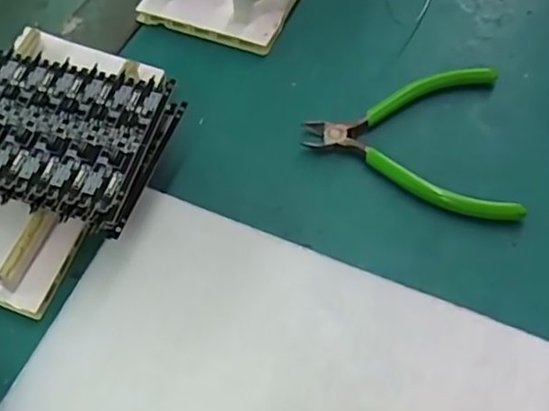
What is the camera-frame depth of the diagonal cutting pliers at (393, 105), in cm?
34.3
